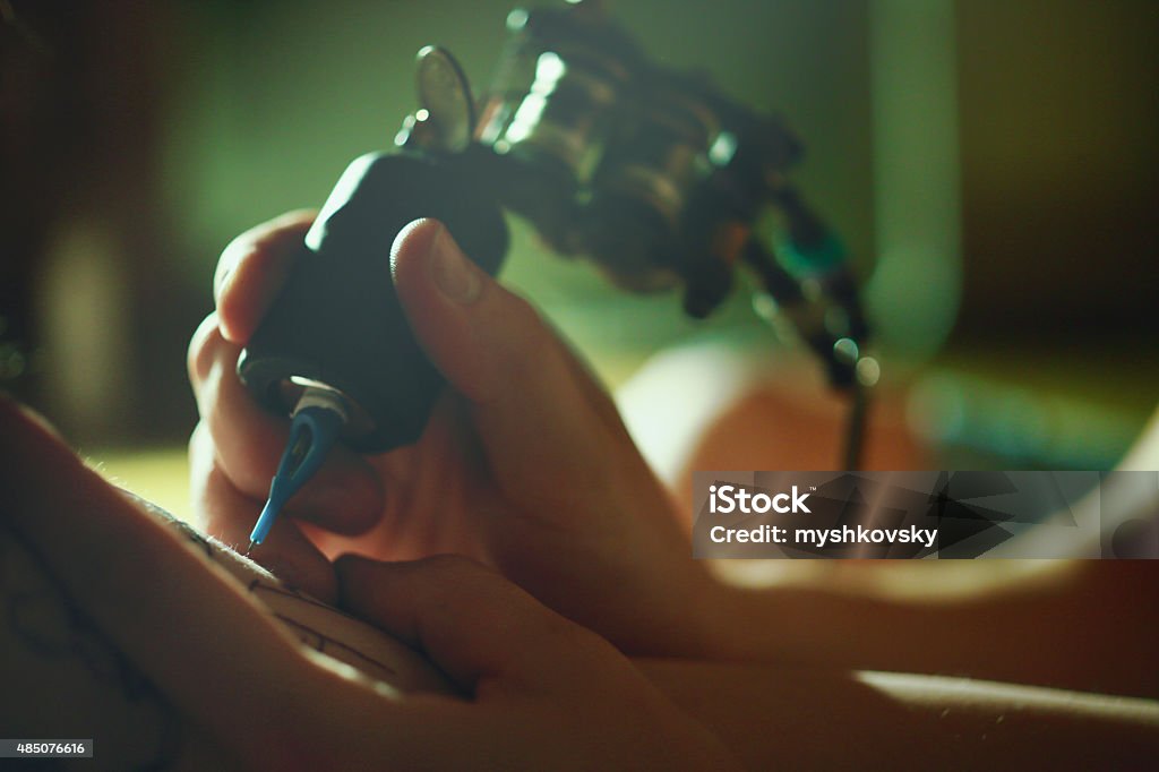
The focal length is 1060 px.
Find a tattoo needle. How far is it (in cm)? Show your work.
Position in the image: (301, 452)
Opposite edges: (248, 554), (333, 392)
Span in pixels = √((333 - 248)² + (554 - 392)²) = 183 px
True span ≈ 3.2 cm
Distance = focal length · true span / span in pixels = 1060 · 3.2 / 183 = 18.5 cm
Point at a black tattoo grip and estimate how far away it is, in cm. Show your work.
Position in the image: (363, 298)
Opposite edges: (284, 414), (432, 159)
Span in pixels = √((432 - 284)² + (414 - 159)²) = 295 px
True span ≈ 5.3 cm
Distance = focal length · true span / span in pixels = 1060 · 5.3 / 295 = 19.0 cm
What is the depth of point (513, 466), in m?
0.22
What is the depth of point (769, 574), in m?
0.25
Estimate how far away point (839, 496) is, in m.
0.22
